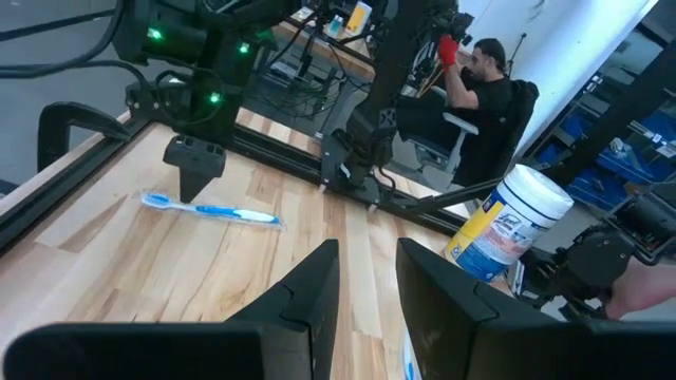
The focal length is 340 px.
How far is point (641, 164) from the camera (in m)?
4.59
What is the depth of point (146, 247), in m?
0.38
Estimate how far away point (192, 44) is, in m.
0.32
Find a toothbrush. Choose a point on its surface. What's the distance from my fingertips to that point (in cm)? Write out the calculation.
Where the fingertips would meet: pixel (371, 252), depth ≈ 11.0 cm
Toothbrush: pixel (155, 201), depth ≈ 43.8 cm
Ahead = object depth − fingertip depth = 43.8 − 11.0 = 32.8 cm
Right of the fingertips ≈ -24.7 cm
Down from the fingertips ≈ -0.9 cm
Straight-line distance = √(ahead² + right² + down²) = √(32.8² + (-24.7)² + (-0.9)²) = 41.1 cm
